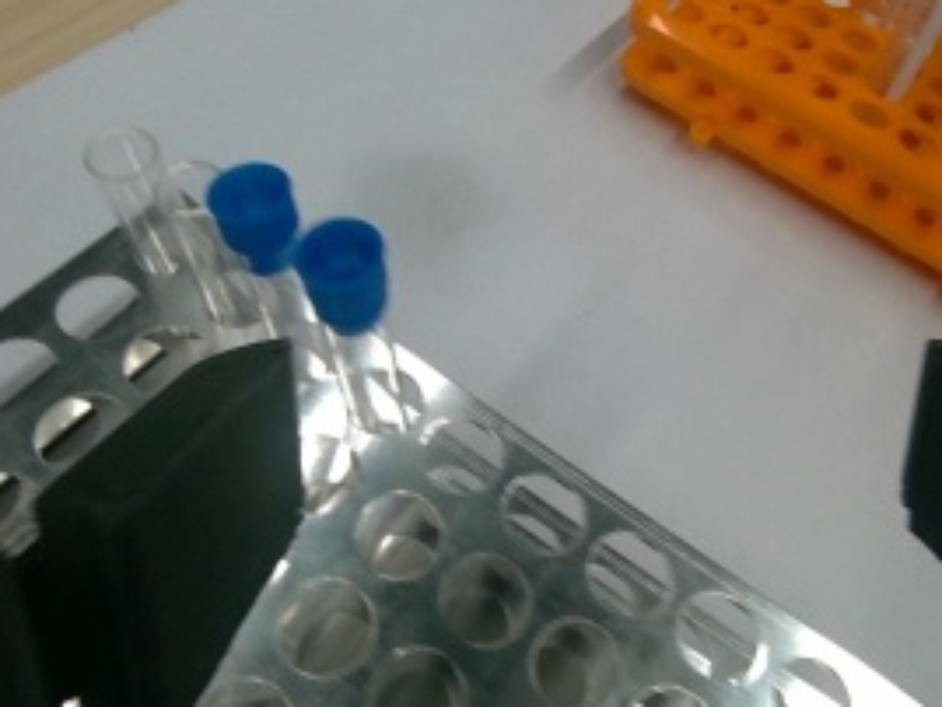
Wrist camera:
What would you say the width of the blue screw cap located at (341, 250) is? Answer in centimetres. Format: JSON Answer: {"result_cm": 1.5}
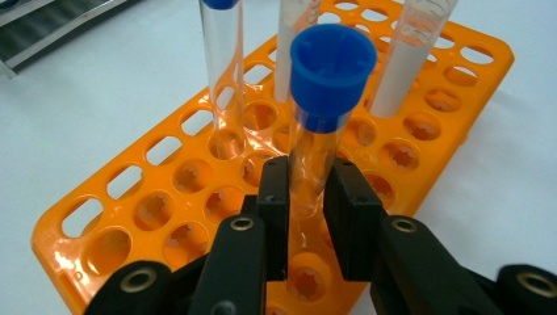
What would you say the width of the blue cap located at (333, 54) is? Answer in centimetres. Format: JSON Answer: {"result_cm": 1.4}
